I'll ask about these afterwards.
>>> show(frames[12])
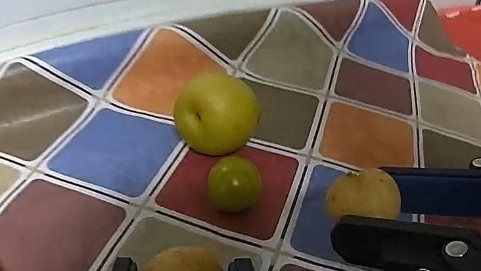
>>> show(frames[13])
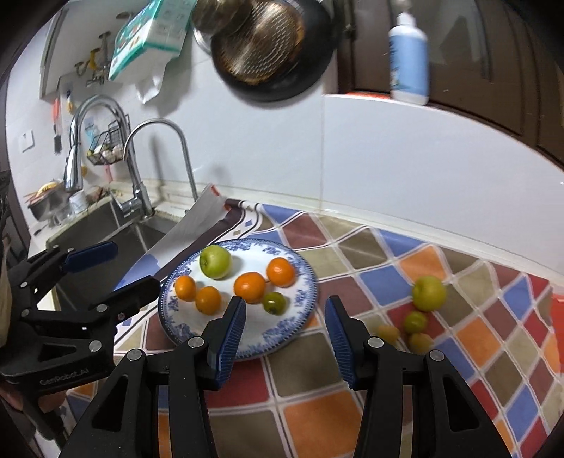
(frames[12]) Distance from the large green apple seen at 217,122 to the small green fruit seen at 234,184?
Around 0.038 m

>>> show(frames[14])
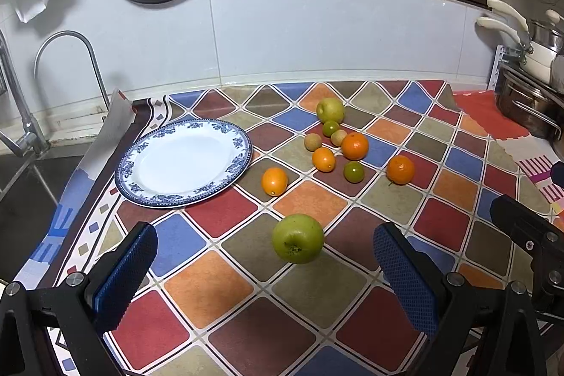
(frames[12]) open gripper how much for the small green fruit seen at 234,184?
Around 0.029 m

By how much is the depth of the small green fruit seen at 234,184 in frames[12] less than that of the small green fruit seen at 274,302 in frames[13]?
0.043 m

